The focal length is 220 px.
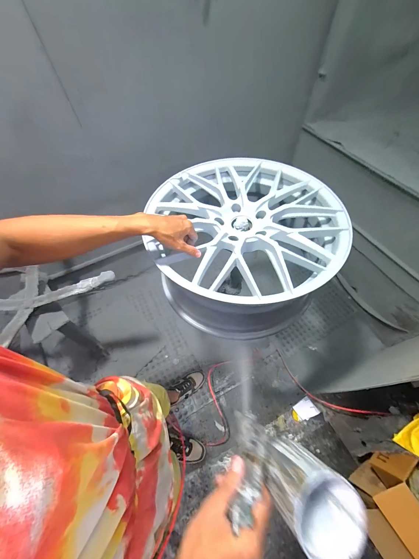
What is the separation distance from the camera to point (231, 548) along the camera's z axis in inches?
9.42

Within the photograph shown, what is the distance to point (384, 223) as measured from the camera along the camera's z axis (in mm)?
1176

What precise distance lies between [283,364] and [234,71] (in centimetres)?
148.4

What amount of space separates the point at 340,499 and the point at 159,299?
1.421 m

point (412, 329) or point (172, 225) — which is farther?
point (412, 329)

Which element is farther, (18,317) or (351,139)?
(351,139)

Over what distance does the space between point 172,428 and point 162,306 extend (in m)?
0.730

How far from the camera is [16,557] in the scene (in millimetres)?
122

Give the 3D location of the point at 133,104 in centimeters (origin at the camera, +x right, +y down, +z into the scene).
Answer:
(-26.3, -60.8, 75.2)

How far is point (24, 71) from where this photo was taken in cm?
59.8

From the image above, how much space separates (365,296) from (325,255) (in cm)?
109.1

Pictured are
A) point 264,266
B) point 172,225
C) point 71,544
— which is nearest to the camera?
point 71,544

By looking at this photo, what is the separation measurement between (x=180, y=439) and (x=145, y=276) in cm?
108.9

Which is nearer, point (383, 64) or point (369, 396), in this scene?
point (383, 64)

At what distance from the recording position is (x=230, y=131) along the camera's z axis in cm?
114.8

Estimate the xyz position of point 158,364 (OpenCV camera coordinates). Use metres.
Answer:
(-0.324, 0.535, 1.368)

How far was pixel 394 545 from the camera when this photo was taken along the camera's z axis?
34.71 inches

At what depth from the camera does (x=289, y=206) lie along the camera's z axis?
0.618 m

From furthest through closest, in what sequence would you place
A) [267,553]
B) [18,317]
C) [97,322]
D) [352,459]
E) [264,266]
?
[97,322] > [352,459] > [267,553] > [18,317] > [264,266]

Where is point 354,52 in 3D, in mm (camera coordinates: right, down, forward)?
(651, -1017, 973)

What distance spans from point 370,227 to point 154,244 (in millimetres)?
1261

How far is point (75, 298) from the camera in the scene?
1582mm

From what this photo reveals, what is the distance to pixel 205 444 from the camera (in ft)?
3.623
